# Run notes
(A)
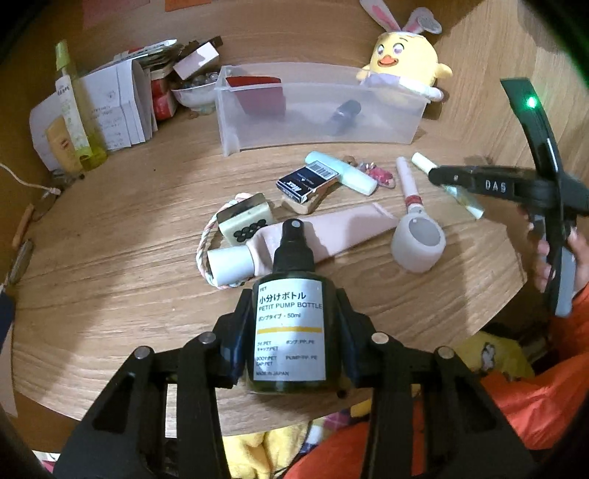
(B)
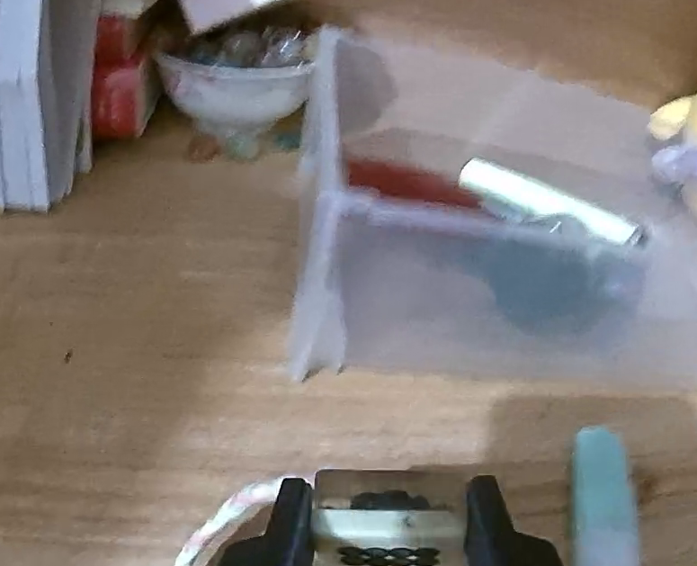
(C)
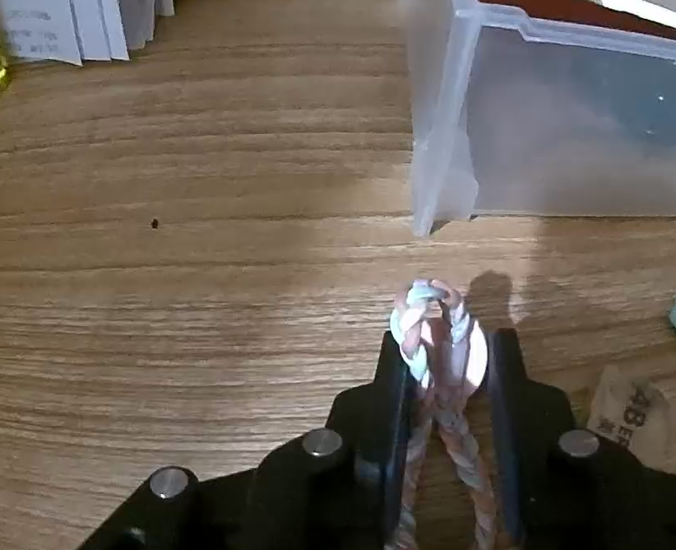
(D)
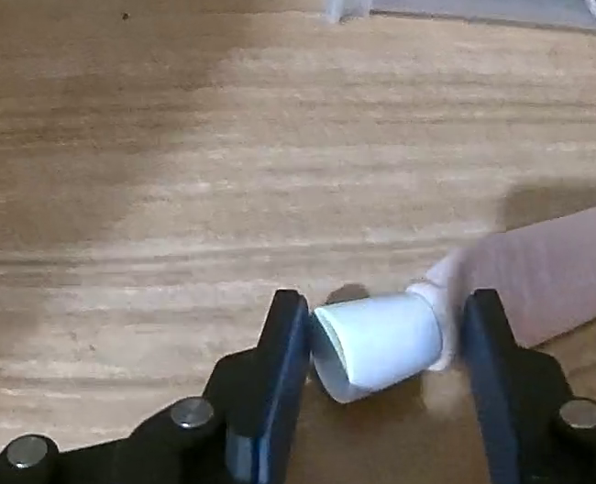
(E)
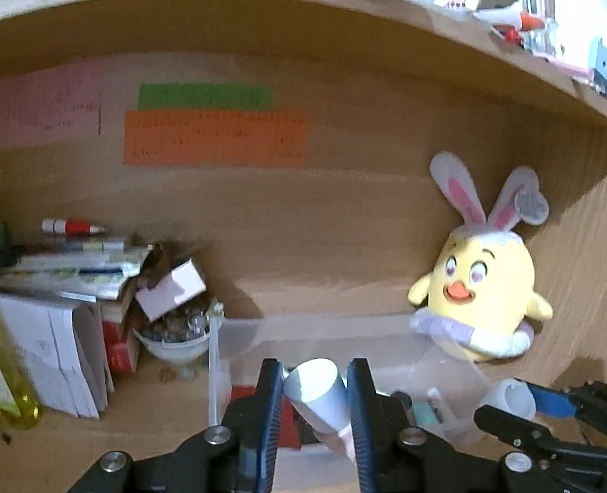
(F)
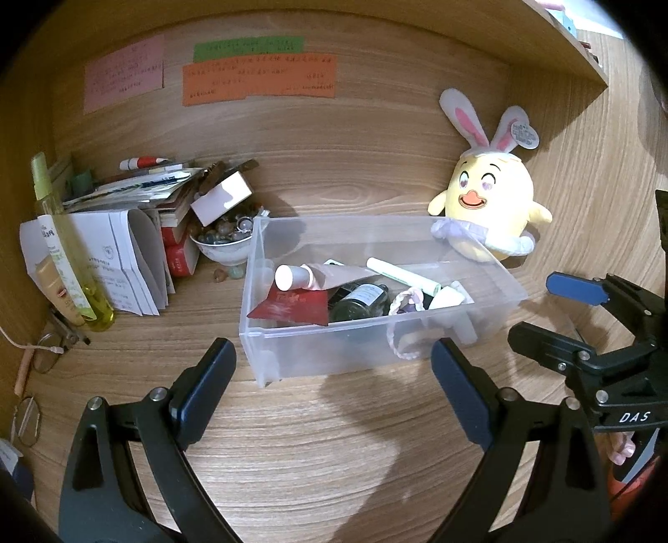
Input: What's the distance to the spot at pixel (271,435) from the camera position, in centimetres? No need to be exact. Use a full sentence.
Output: The spot at pixel (271,435) lies at roughly 16 cm from the camera.
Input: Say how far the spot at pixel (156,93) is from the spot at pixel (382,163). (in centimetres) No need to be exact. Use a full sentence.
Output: Measured point to point, the spot at pixel (156,93) and the spot at pixel (382,163) are 36 cm apart.
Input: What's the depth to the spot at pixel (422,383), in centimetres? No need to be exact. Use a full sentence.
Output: The spot at pixel (422,383) appears at a camera distance of 21 cm.
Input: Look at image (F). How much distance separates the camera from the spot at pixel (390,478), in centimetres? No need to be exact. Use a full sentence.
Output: The camera sees the spot at pixel (390,478) at a depth of 14 cm.
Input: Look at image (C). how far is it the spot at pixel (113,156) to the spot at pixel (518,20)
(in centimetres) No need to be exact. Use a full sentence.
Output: The distance separating the spot at pixel (113,156) and the spot at pixel (518,20) is roughly 15 cm.
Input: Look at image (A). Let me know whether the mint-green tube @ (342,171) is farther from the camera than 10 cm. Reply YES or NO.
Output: YES
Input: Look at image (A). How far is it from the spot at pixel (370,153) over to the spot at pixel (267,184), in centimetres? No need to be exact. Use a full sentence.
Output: As the crow flies, the spot at pixel (370,153) to the spot at pixel (267,184) is 13 cm.
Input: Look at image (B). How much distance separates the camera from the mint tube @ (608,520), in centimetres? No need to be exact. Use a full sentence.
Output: The distance from the camera to the mint tube @ (608,520) is 15 cm.
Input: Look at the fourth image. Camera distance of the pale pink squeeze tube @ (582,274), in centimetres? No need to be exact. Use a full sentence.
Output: The distance from the camera to the pale pink squeeze tube @ (582,274) is 15 cm.
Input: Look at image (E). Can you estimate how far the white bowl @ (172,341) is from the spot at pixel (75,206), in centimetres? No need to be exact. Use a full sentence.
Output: Measured point to point, the spot at pixel (75,206) and the white bowl @ (172,341) are 20 cm apart.
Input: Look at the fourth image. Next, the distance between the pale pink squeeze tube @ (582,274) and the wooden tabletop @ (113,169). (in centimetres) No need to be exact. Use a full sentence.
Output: A string stretched from the pale pink squeeze tube @ (582,274) to the wooden tabletop @ (113,169) would measure 15 cm.
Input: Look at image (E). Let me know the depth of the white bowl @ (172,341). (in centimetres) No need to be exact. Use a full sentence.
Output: The white bowl @ (172,341) appears at a camera distance of 33 cm.
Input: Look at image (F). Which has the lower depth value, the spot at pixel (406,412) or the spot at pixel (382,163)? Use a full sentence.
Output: In the comparison between the spot at pixel (406,412) and the spot at pixel (382,163), the closer to the camera is the spot at pixel (406,412).
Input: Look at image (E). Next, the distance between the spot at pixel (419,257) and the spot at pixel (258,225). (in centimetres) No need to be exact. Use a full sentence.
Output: In the real scene, the spot at pixel (419,257) and the spot at pixel (258,225) are separated by 24 cm, point to point.
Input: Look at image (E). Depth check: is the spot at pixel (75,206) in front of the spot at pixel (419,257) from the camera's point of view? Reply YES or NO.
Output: YES
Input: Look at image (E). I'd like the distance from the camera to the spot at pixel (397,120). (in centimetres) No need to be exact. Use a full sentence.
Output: The spot at pixel (397,120) sits 40 cm from the camera.
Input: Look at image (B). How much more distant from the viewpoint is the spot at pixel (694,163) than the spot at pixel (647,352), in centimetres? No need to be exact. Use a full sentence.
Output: The additional distance from the camera to the spot at pixel (694,163), beyond the spot at pixel (647,352), is 11 cm.
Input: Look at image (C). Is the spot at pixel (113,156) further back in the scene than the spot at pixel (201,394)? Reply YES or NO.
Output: YES
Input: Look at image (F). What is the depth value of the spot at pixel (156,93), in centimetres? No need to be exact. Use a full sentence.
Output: The distance between the lens and the spot at pixel (156,93) is 22 cm.
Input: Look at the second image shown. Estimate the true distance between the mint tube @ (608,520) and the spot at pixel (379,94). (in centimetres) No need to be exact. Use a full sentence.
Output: The mint tube @ (608,520) and the spot at pixel (379,94) sit about 23 cm from each other.
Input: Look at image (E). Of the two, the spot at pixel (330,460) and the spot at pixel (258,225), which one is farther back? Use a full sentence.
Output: From the camera's viewpoint, the farther of the spot at pixel (330,460) and the spot at pixel (258,225) is the spot at pixel (258,225).
